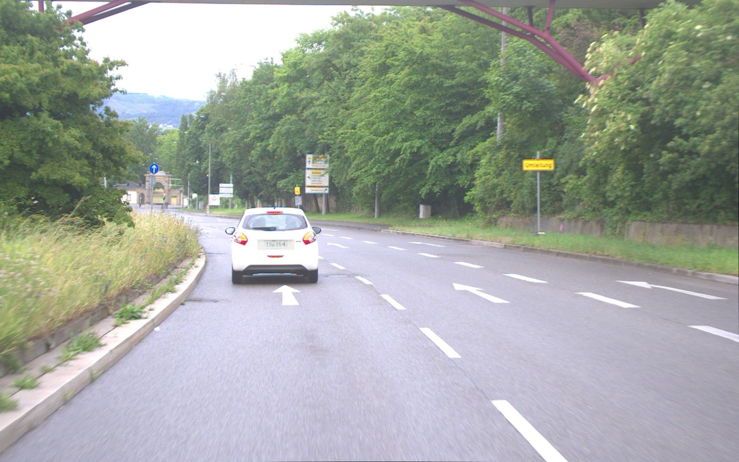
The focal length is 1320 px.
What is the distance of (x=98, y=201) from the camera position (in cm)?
2298

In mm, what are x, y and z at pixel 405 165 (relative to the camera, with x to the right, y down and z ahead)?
(2041, -3228, 70169)

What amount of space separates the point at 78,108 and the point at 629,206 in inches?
805

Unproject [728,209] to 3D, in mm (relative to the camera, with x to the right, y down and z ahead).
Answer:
(8788, -411, 32088)

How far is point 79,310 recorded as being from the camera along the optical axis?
44.0 feet

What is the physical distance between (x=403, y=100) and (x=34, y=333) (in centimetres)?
6073

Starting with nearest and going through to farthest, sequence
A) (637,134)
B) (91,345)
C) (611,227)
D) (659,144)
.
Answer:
(91,345) → (637,134) → (659,144) → (611,227)

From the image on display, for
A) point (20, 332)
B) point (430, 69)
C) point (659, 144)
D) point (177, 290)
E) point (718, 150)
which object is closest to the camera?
point (20, 332)

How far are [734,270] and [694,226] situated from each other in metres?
8.68

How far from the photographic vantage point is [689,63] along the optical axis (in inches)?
1162

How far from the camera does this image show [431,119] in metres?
70.7

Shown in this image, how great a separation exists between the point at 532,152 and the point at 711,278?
80.5ft

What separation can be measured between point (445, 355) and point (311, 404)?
3.49 metres

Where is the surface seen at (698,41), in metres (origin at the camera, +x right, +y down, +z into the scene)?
(7.50, -4.15, 29.82)

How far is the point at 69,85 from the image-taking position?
22168 mm

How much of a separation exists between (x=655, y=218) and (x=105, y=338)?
26.0 metres

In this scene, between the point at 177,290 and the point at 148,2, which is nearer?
the point at 177,290

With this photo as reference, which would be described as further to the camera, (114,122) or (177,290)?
(114,122)

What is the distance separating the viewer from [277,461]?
7.87 metres

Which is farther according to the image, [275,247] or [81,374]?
[275,247]

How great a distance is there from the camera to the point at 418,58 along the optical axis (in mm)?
69960

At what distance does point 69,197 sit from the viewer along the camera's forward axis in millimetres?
21960

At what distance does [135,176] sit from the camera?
2423cm
